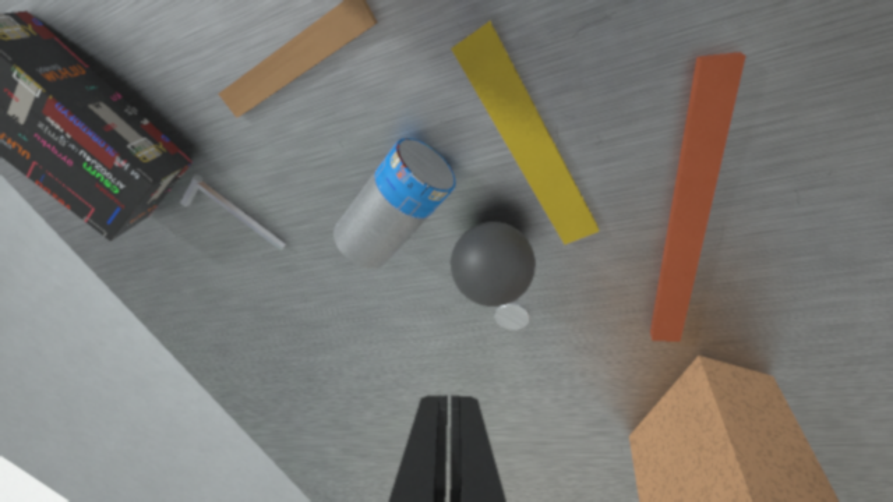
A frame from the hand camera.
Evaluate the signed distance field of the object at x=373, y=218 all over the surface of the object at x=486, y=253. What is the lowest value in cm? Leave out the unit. 1.8
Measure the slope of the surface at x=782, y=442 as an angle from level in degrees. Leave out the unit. 90
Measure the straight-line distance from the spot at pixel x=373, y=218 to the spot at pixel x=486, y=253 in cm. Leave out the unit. 5.4
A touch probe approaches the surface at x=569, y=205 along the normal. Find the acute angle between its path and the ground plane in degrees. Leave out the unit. 90
